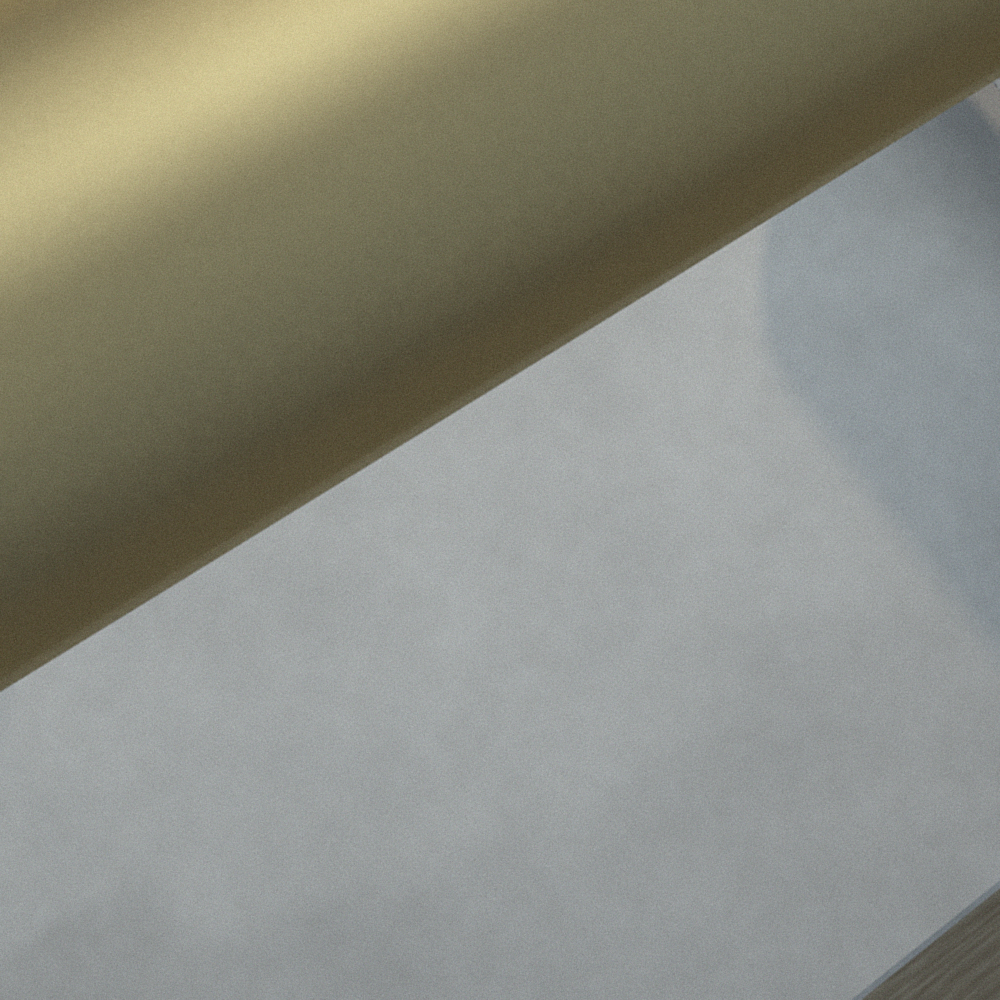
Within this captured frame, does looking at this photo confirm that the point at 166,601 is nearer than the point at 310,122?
No

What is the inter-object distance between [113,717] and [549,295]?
0.447m

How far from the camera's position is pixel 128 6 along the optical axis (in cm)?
18.3

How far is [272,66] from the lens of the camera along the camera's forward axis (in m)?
0.181

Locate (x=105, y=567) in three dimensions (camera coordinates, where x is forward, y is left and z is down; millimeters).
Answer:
(185, 37, 6)

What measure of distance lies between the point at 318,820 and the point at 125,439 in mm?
448

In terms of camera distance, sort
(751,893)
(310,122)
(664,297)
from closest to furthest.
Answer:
1. (310,122)
2. (751,893)
3. (664,297)

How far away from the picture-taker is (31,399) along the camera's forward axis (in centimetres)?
17.1

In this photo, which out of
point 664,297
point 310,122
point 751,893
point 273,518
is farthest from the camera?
point 664,297

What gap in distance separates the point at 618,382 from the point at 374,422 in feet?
1.504

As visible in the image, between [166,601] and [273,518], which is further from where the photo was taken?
[166,601]

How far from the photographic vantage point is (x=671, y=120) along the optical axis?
19.9 cm

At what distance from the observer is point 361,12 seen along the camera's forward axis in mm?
185

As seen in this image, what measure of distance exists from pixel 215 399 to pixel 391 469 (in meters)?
0.463

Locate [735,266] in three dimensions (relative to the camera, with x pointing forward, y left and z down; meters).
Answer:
(0.663, -0.079, -0.078)

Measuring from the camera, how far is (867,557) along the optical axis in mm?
636

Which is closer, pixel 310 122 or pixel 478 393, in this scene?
pixel 310 122

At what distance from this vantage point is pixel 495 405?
65.0cm

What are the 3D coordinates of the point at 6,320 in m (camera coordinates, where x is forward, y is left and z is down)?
(0.171, 0.042, -0.015)

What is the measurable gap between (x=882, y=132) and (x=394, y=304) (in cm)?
6.7

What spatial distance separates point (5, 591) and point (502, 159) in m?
0.061

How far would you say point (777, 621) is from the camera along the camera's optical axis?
63.0 cm

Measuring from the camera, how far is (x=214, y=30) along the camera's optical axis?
0.597 feet
